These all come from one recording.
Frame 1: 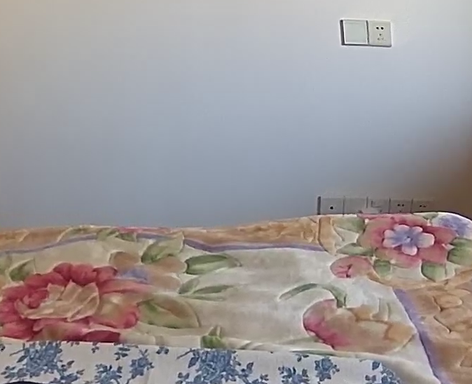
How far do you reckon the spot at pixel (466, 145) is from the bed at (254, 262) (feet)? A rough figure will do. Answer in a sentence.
Measured in 3D, the distance from the spot at pixel (466, 145) to the bed at (254, 262) is 4 feet.
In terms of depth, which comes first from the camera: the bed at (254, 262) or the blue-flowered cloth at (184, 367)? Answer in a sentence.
Of the bed at (254, 262) and the blue-flowered cloth at (184, 367), the camera is closer to the blue-flowered cloth.
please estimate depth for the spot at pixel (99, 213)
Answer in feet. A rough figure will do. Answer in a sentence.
From the viewpoint of this photo, the spot at pixel (99, 213) is 6 feet away.
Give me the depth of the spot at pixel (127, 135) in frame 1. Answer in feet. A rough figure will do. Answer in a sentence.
The distance between the lens and the spot at pixel (127, 135) in frame 1 is 6 feet.
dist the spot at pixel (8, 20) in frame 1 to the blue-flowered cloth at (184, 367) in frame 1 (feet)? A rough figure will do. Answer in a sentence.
The 3D distance between the spot at pixel (8, 20) in frame 1 and the blue-flowered cloth at (184, 367) in frame 1 comes to 5 feet.
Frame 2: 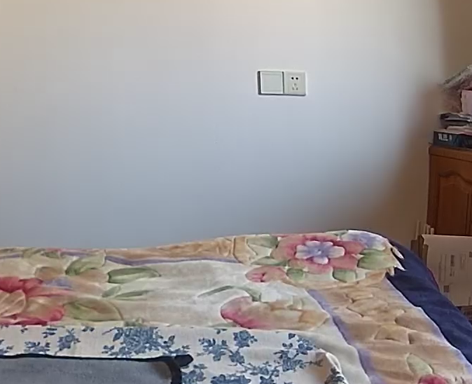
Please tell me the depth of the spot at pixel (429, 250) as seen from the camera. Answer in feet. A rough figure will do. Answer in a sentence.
Measured from the camera, the spot at pixel (429, 250) is 6 feet away.
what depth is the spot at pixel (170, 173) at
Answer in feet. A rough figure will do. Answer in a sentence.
The camera is separated from the spot at pixel (170, 173) by 6 feet.
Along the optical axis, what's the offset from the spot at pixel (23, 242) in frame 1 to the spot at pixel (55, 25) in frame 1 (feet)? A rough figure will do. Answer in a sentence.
Subtracting the depth of the spot at pixel (23, 242) in frame 1 from that of the spot at pixel (55, 25) in frame 1 gives 2 feet.
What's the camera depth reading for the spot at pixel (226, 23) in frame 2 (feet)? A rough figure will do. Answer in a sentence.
The range from the camera to the spot at pixel (226, 23) in frame 2 is 6 feet.
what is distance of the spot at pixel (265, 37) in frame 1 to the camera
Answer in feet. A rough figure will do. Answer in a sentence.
The scene depth at the spot at pixel (265, 37) in frame 1 is 6 feet.
